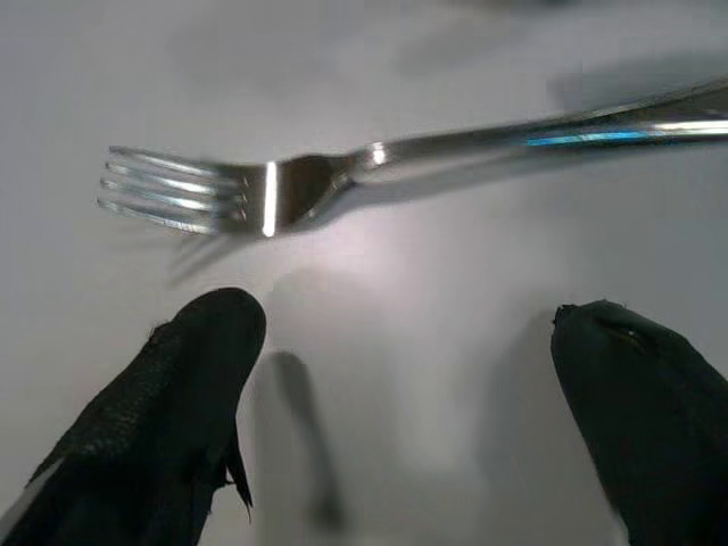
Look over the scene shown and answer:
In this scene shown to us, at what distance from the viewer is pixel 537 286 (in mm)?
110

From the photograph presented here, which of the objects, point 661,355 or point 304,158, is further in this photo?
point 304,158

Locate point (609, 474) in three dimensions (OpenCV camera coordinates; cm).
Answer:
(3.9, 3.3, 7.5)

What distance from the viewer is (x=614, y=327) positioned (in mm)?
80

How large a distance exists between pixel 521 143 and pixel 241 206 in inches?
3.05

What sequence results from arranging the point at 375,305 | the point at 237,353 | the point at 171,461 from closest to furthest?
1. the point at 171,461
2. the point at 237,353
3. the point at 375,305

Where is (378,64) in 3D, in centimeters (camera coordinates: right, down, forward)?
(0.2, -6.4, 13.7)

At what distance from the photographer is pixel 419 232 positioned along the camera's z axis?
0.121 metres

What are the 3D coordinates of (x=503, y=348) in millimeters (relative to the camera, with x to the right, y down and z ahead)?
(31, 17, 108)

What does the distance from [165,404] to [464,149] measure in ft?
0.312

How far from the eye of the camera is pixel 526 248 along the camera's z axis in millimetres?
113

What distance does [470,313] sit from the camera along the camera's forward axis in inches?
4.42

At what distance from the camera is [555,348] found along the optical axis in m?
0.094

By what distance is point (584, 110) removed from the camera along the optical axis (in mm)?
116

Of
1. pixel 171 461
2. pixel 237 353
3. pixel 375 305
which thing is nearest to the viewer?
pixel 171 461

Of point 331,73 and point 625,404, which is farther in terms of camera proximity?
point 331,73

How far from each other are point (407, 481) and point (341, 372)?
0.095 ft

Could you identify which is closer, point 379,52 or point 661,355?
point 661,355

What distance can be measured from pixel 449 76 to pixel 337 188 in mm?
45

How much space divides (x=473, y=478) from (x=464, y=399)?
0.66 inches

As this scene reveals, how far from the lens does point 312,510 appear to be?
0.105m

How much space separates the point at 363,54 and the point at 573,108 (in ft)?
0.209

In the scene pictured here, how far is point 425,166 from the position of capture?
125 millimetres
